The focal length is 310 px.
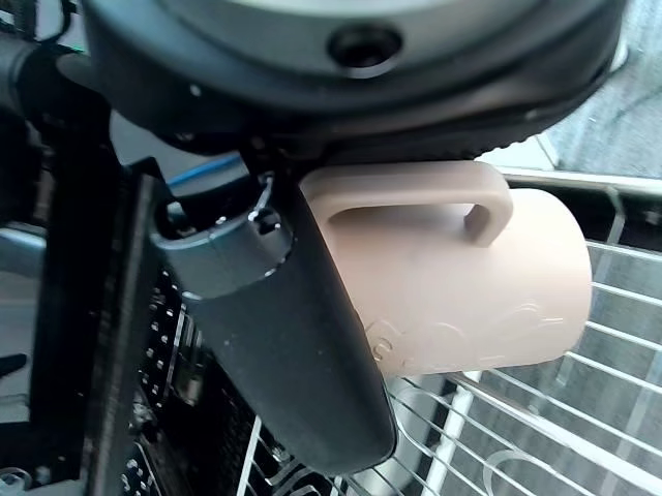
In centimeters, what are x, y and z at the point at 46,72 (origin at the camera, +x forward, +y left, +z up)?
(10.5, 9.9, 6.4)

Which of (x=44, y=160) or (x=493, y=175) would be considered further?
(x=44, y=160)

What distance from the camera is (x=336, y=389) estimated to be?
6.2cm

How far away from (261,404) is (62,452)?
0.505 feet

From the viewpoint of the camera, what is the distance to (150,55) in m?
0.04

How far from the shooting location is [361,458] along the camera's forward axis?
0.242ft

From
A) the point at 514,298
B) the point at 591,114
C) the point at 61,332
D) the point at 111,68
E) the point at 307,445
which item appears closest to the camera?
the point at 111,68

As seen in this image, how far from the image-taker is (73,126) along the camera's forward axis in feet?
0.37

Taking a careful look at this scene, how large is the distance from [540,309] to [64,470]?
0.728 feet

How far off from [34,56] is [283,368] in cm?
13.5

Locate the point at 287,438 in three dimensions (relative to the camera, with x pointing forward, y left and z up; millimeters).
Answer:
(67, 10, -39)

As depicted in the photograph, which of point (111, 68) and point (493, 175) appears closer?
point (111, 68)

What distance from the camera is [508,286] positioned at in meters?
0.10

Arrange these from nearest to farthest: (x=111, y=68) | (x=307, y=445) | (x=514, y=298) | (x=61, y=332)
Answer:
(x=111, y=68) < (x=307, y=445) < (x=514, y=298) < (x=61, y=332)

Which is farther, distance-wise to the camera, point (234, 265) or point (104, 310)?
point (104, 310)

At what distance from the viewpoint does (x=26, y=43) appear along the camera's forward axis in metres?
0.10

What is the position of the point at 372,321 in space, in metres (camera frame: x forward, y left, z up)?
(0.099, -0.013, -0.020)

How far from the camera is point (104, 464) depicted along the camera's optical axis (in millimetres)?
162

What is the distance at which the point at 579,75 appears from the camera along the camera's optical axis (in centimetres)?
4.6

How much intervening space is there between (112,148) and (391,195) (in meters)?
0.12

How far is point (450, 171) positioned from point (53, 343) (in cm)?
16.7

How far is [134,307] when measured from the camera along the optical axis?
15.0 cm
